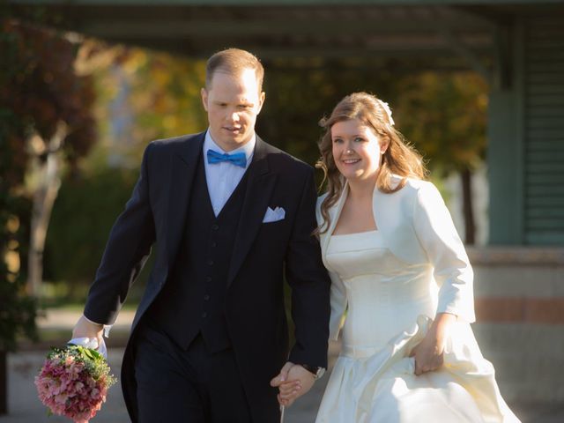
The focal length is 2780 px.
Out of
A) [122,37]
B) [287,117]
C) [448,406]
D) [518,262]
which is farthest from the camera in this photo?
[287,117]

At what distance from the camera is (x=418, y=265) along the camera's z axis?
10.8 meters

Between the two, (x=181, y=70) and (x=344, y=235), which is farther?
(x=181, y=70)

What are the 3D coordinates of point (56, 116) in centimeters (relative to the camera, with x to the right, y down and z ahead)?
(-196, -82, 2419)

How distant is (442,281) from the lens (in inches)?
419

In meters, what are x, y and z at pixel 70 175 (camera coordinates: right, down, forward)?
(-1.97, -0.33, 25.81)

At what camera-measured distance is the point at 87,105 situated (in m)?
28.9

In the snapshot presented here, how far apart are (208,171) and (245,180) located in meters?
0.16

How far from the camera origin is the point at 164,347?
10.7 m

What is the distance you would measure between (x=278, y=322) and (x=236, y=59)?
43.9 inches

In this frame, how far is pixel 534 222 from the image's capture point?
24.8m

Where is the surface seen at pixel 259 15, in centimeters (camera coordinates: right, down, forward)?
(-23, -202, 2864)

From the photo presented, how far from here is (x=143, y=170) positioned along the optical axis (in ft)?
36.5

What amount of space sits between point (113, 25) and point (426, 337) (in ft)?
56.6

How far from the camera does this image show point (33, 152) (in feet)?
82.6

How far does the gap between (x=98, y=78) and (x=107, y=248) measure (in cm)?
4823

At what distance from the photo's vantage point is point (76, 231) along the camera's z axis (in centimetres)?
4606

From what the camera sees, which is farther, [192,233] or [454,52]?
[454,52]

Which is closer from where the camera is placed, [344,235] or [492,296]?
[344,235]

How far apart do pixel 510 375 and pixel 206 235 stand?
41.7 feet

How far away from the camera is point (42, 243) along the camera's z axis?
48.7m

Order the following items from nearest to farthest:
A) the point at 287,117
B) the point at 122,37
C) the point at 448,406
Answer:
the point at 448,406 → the point at 122,37 → the point at 287,117

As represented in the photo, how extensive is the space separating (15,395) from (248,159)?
13294 mm
